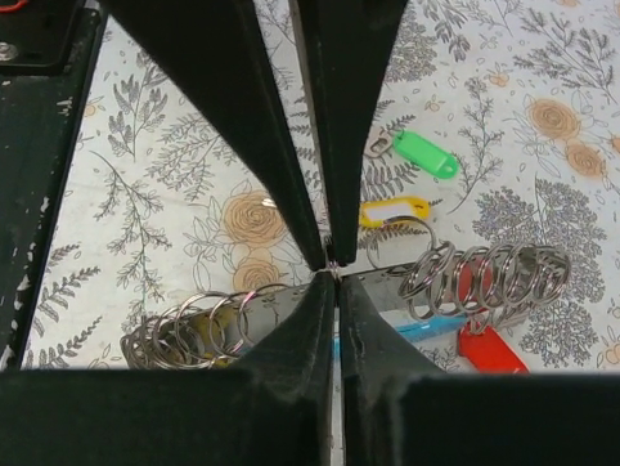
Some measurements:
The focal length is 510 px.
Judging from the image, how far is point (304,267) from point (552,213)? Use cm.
About 17.0 cm apart.
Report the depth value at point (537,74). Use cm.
Around 38.9 cm.
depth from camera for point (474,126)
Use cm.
That's 35.6 cm.
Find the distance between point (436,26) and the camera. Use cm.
About 40.8 cm from the camera.
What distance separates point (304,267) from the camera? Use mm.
Roughly 291 mm from the viewpoint.
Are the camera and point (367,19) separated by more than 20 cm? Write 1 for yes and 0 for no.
0
